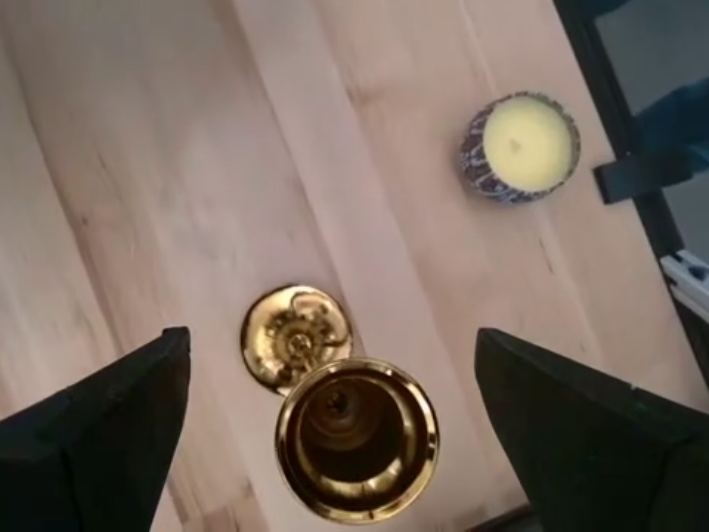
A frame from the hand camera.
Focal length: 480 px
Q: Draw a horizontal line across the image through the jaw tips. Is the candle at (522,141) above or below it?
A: The candle at (522,141) appears above the jaw tips in the image.
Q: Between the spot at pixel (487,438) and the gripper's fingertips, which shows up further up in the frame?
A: In the frame, the gripper's fingertips appear further up.
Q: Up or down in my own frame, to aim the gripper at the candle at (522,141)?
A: Move the gripper up.
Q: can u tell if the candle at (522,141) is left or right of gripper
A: It's right for the candle at (522,141).
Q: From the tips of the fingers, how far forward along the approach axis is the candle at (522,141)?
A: 186 mm.
